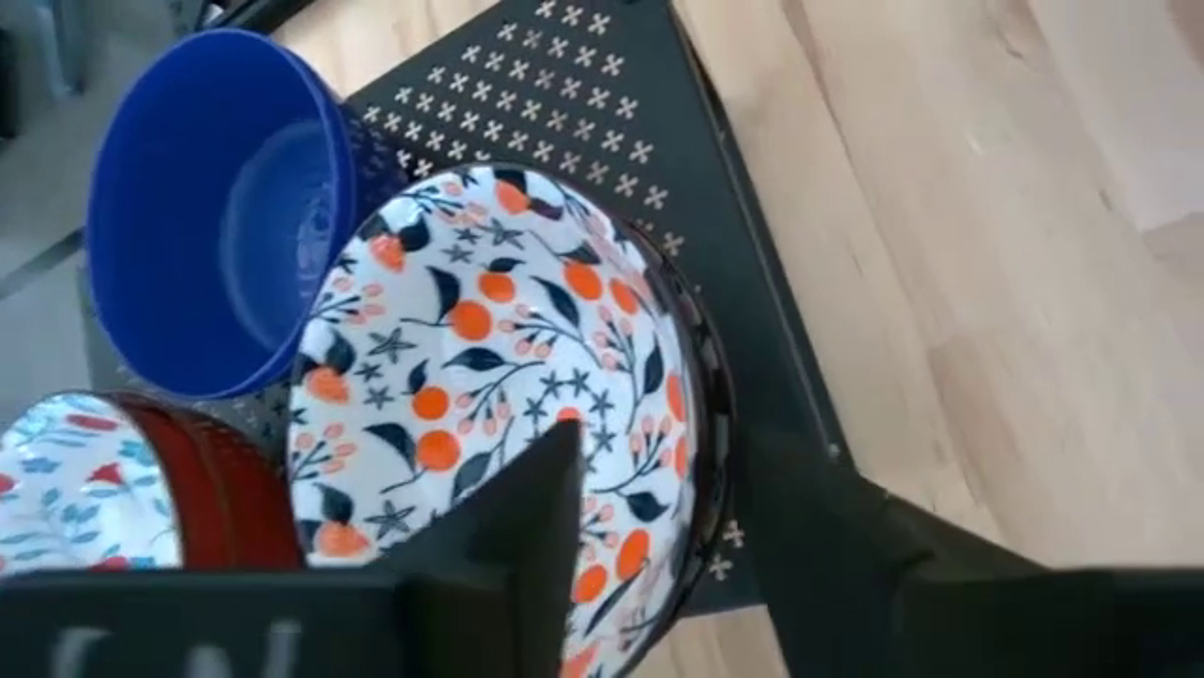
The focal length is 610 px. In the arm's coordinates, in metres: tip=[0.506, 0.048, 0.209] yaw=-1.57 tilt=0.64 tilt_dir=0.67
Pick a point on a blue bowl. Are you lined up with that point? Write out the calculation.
Blue bowl: at (215, 238)
Going straight down, the gripper lands at: (810, 438)
Error right in the picture ≈ -0.204 m
Error up in the picture ≈ 0.082 m
Picture right, in the arm's axes = (cos(yaw), sin(yaw)) = (cos(-1.57), sin(-1.57)) = (0.001, -1.000)
Picture up, in the arm's axes = (-sin(yaw), cos(yaw)) = (1.000, 0.001)
Move = error right * picture right + error up * picture up = -0.204 * (0.001, -1.000) + 0.082 * (1.000, 0.001) = (0.082, 0.204) m
New position = tip + move = (0.506, 0.048) + (0.082, 0.204) = (0.588, 0.252) m
Distance to move = sqrt(0.082^2 + 0.204^2) = 0.220 m
Lined up (within 0.02 m)? 0.220 >= 0.02, so no
